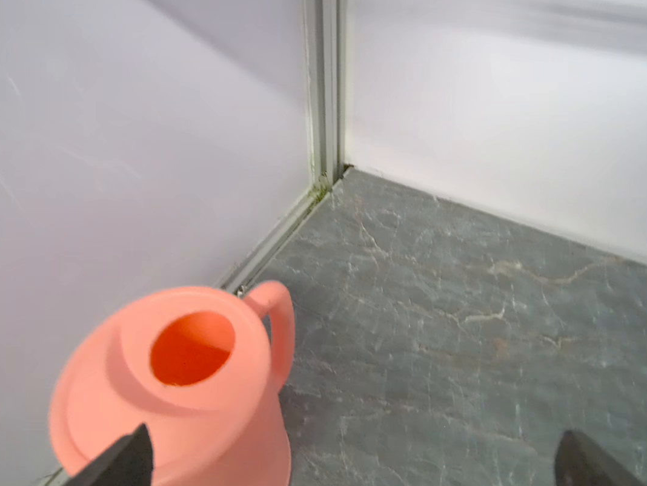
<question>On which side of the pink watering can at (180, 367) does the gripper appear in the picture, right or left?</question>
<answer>right</answer>
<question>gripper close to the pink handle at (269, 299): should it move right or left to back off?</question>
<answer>right</answer>
